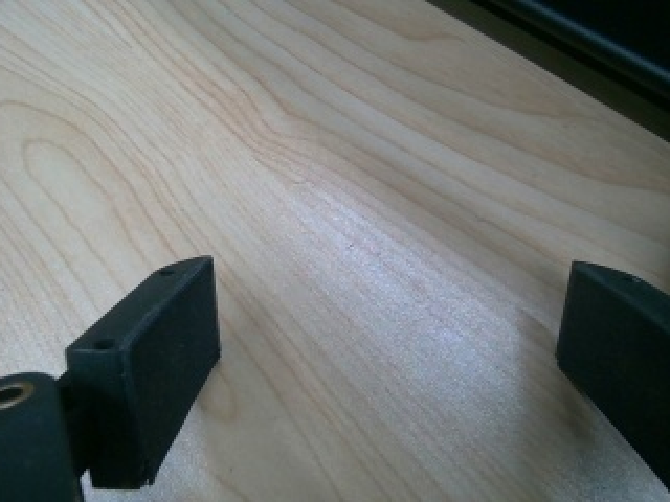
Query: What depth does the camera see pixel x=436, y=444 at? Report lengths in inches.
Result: About 4.6 inches
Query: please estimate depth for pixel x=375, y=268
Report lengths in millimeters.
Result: About 140 millimeters
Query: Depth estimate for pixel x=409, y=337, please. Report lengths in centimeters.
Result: About 13.0 centimeters
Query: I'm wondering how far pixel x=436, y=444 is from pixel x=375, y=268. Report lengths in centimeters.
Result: About 5.2 centimeters
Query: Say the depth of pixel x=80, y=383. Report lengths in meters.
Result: About 0.064 meters
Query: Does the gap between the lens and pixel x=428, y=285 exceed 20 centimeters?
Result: Nope
